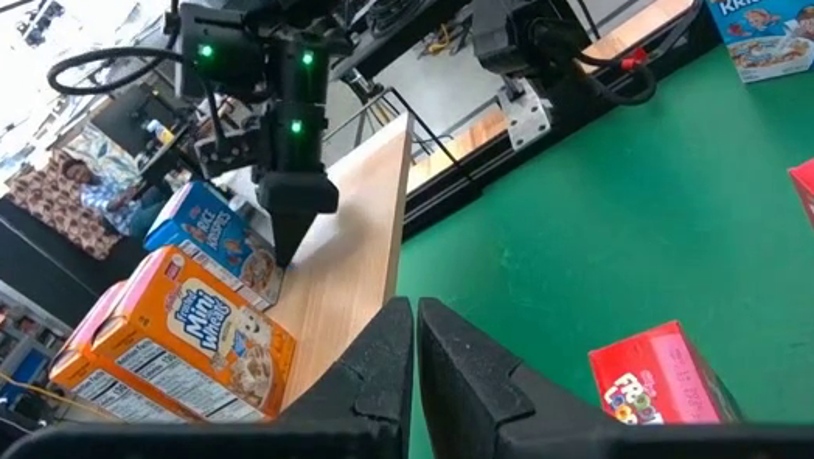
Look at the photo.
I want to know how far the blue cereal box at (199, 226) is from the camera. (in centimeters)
approx. 44.7 cm
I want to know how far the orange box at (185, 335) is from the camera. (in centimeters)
approx. 31.2 cm
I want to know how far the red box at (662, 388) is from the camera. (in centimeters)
approx. 20.3 cm
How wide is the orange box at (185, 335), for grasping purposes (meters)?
approx. 0.081 m
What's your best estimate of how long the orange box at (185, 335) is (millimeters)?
approx. 124 mm
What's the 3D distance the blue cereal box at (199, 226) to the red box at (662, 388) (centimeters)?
approx. 37.0 cm
